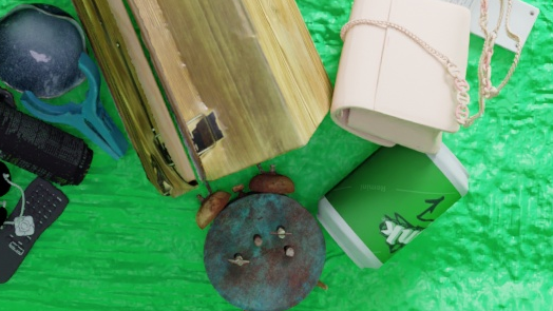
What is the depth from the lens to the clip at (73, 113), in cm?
98.3
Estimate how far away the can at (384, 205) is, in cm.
96.1
